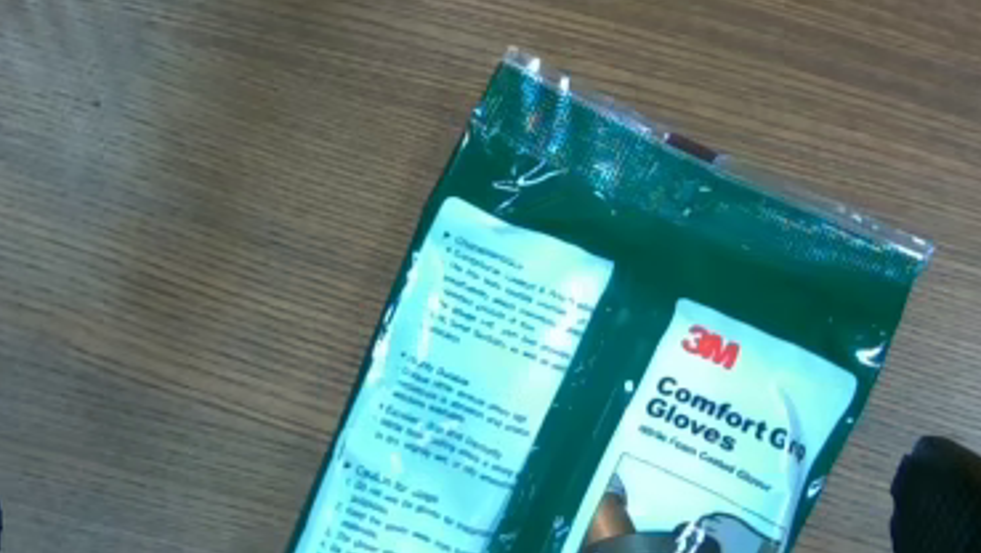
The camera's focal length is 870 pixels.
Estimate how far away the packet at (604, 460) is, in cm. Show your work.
Physical size ≈ 13.2 cm
Opposite edges: (370, 349), (790, 548)
Size in the image = sqrt((790 - 370)^2 + (548 - 349)^2) = 465 px
Distance = focal length * physical size / size in the image = 870 * 13.2 / 465 = 24.7 cm
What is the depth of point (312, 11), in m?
0.26
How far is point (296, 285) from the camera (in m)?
0.25
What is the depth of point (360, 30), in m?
0.26
